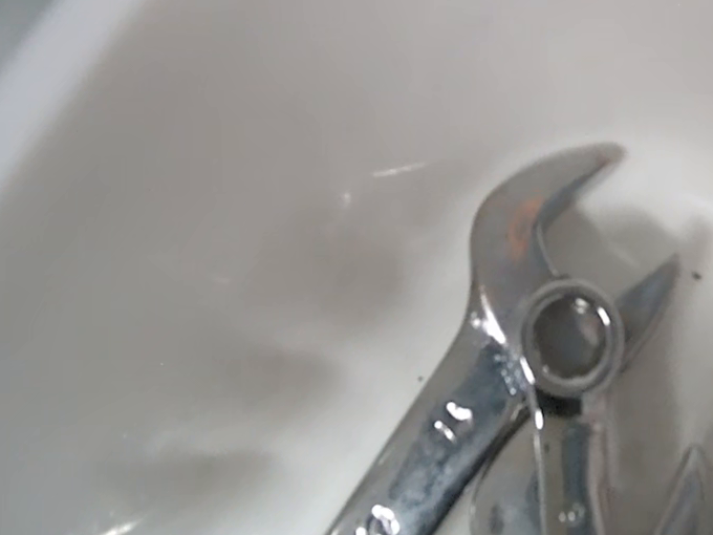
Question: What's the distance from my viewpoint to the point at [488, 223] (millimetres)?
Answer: Roughly 99mm.

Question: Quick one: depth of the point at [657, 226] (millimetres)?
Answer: About 92mm.

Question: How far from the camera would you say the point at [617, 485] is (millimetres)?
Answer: I'd say 92mm.

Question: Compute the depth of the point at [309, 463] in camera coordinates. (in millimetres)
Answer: Roughly 108mm from the viewpoint.

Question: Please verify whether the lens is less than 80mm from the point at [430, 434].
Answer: No.

